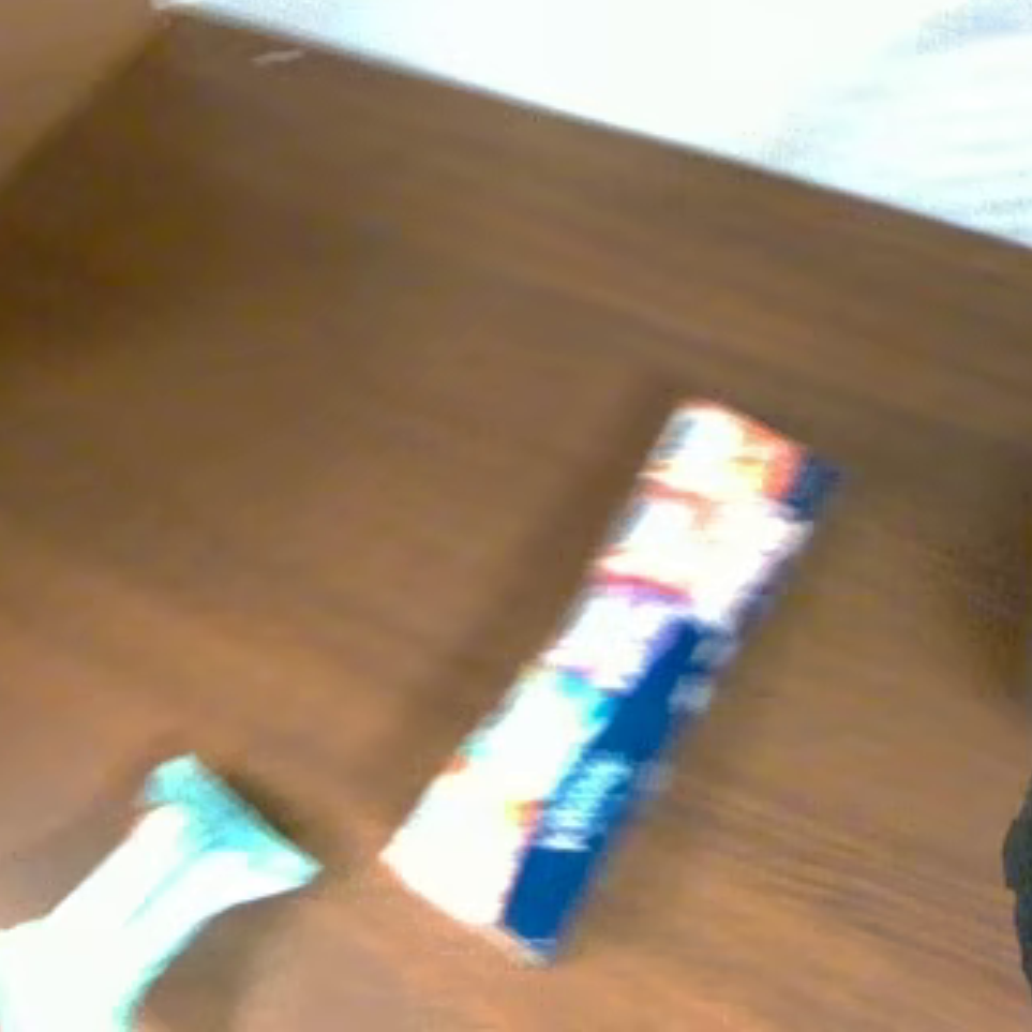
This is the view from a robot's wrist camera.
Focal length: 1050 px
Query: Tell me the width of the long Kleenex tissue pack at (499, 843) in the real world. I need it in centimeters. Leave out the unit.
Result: 6.9
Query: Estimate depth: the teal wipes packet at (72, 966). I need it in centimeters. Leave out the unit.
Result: 41.7
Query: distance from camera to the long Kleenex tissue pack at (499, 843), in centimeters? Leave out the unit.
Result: 42.6
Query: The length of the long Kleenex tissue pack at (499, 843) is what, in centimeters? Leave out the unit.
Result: 26.6
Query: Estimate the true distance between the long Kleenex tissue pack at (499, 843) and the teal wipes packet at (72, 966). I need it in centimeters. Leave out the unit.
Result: 17.9
